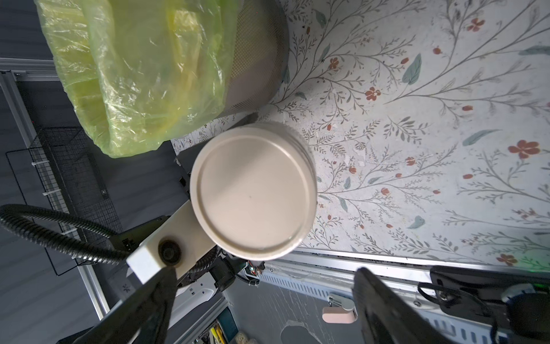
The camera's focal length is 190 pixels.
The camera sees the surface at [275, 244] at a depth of 0.120 meters.
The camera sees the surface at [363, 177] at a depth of 0.324 meters.
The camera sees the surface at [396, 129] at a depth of 0.275 meters.
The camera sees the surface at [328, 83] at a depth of 0.319 meters.
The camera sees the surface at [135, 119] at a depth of 0.186 meters.
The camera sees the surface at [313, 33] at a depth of 0.312 meters.
